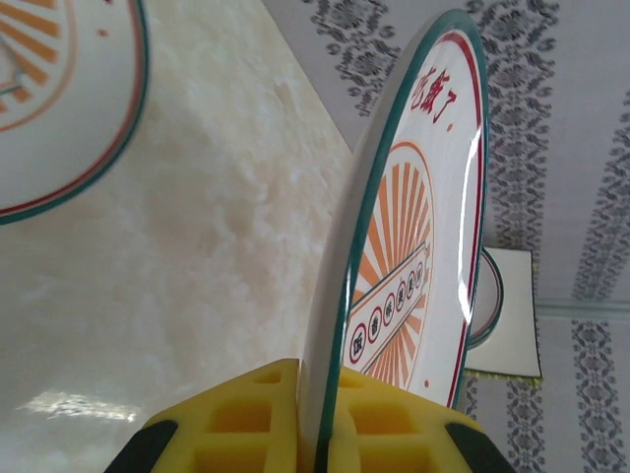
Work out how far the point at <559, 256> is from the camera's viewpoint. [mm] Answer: 711
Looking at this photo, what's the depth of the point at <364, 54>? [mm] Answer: 391
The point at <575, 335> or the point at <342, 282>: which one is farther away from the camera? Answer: point at <575, 335>
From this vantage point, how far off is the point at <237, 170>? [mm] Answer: 318
